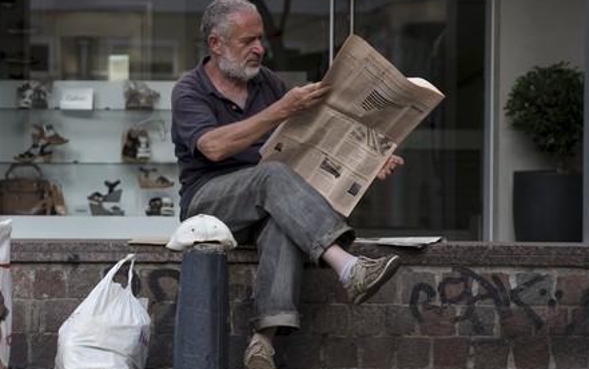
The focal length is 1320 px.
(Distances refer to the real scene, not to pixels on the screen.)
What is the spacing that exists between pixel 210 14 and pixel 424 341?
176 cm

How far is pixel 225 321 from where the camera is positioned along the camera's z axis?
546cm

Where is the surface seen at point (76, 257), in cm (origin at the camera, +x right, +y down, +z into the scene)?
(-98, 33, 591)

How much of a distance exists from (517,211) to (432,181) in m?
0.83

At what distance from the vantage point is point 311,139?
569 cm

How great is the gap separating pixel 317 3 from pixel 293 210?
17.2ft

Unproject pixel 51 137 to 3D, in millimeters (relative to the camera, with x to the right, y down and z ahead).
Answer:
(-1923, -375, 10396)

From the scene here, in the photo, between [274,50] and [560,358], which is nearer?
[560,358]

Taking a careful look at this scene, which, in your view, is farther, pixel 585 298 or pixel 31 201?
pixel 31 201

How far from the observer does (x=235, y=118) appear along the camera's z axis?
5.95 meters

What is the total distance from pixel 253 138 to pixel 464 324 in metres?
1.32

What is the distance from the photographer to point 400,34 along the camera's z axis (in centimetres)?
1060

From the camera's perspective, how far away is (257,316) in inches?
219

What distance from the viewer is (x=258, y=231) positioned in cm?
581

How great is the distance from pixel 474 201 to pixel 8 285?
225 inches

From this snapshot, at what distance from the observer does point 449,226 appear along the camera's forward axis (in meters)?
10.7

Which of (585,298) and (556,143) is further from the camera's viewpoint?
(556,143)

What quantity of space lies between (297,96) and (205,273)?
818mm

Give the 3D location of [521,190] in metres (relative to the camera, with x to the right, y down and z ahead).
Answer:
(1.71, 0.04, 10.06)

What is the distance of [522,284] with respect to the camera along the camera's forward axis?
602cm

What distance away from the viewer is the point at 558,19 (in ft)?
34.3
